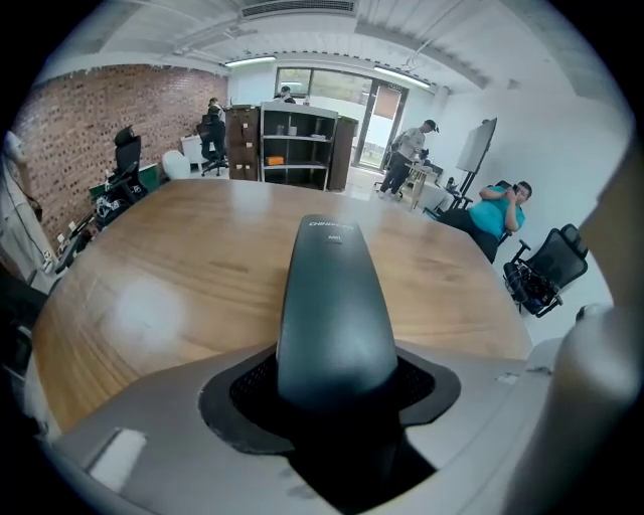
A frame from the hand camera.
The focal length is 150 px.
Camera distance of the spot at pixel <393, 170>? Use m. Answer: That's 1.986 m.
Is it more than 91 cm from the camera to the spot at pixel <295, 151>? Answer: Yes
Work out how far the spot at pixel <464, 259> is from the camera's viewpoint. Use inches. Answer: Close to 9.2 in.
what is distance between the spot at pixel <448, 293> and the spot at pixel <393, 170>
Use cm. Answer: Somewhere around 246.2 cm.
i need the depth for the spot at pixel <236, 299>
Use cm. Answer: About 12.1 cm from the camera.
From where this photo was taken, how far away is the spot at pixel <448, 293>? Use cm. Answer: Somewhere near 16.6 cm.
